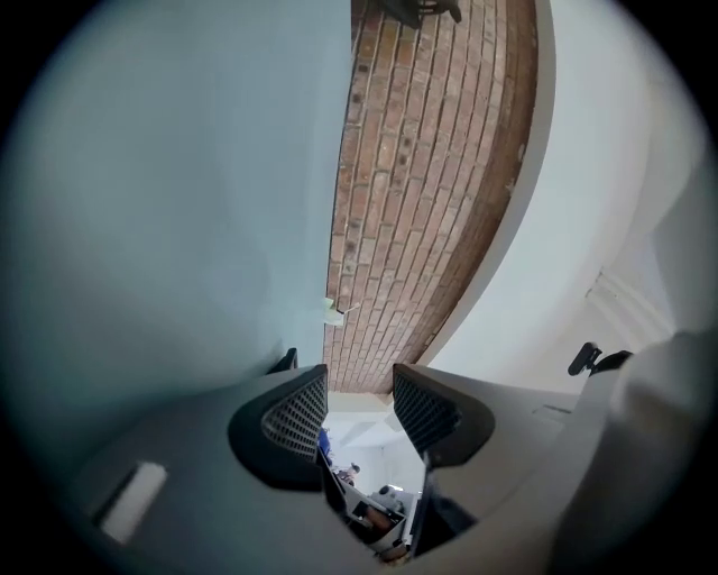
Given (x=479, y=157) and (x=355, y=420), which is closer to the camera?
(x=479, y=157)

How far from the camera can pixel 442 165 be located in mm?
476

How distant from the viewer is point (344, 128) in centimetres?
40.5

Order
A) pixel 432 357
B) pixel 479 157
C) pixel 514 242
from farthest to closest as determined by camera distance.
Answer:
pixel 432 357, pixel 514 242, pixel 479 157

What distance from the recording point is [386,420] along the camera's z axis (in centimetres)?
164.7

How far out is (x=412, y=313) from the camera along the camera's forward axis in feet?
2.90

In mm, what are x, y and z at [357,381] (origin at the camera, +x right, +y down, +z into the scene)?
(-12, 830, 1353)

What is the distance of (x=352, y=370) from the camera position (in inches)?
47.88

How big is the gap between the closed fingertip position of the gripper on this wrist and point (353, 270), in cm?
60.9

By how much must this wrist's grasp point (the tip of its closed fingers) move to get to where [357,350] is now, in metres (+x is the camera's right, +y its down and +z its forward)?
(-0.017, 0.373, 0.952)

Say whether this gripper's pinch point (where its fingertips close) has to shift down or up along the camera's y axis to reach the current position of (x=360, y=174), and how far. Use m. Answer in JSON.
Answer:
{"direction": "up", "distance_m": 0.417}

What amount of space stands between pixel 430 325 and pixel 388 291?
392mm

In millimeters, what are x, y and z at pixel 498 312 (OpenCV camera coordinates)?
(712, 137, 713)

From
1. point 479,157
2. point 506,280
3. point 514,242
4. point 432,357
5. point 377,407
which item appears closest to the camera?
point 479,157

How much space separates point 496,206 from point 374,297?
2.221 ft

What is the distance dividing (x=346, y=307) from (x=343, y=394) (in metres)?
1.22

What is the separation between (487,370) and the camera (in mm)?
1073

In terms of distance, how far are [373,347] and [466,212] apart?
35.40 inches

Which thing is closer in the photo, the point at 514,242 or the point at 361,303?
the point at 514,242

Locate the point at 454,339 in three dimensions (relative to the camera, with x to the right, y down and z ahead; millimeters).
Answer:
(521, 293, 823)

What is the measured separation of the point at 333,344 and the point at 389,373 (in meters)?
0.62

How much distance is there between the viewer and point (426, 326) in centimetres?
95.3

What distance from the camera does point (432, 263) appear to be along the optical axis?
0.70 meters

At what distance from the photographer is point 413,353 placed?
1124 millimetres

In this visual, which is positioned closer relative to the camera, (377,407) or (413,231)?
(413,231)

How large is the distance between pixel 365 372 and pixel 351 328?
1.840 feet

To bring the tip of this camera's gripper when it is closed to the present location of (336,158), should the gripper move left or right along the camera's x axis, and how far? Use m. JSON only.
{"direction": "left", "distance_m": 0.075}
